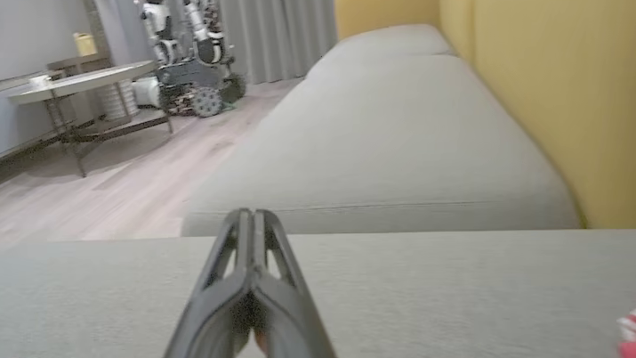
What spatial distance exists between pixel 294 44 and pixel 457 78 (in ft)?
8.85

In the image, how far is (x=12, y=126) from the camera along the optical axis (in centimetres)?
221.7

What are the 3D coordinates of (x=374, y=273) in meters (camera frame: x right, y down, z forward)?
(0.046, 0.080, 0.381)

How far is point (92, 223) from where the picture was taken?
59.19 inches

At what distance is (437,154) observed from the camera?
2.236 feet

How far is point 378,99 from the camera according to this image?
101.7 centimetres

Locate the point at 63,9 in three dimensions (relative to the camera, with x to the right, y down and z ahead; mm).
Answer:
(-1921, -1297, 3089)

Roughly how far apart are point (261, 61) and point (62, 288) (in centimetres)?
350.5

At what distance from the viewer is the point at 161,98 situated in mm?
3061

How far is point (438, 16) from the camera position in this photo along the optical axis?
258.1 centimetres

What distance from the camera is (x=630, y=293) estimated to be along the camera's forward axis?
326 millimetres

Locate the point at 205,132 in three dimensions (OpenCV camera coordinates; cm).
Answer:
(-64.5, -27.1, 247.8)

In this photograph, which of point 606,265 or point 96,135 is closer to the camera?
point 606,265

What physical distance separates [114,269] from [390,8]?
253.1 cm

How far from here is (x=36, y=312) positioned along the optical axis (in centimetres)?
38.4

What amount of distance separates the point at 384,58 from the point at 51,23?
8.777 ft

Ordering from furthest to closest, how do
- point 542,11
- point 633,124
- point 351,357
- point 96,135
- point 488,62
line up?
point 96,135, point 488,62, point 542,11, point 633,124, point 351,357

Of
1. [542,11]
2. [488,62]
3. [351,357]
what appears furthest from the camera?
[488,62]

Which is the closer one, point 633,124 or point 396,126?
point 633,124

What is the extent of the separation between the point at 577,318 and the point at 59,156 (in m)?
2.86

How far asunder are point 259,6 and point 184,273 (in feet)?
11.54

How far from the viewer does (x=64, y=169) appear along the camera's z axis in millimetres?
2237

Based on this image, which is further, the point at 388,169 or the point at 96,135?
the point at 96,135
